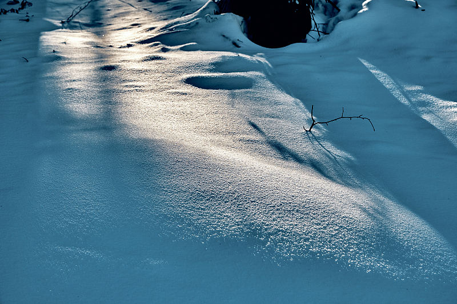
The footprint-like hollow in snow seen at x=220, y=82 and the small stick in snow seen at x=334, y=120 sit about 0.5 m from each other.
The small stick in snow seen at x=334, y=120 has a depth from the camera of 1.6 m.
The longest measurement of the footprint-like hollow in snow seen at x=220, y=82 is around 0.3 m.
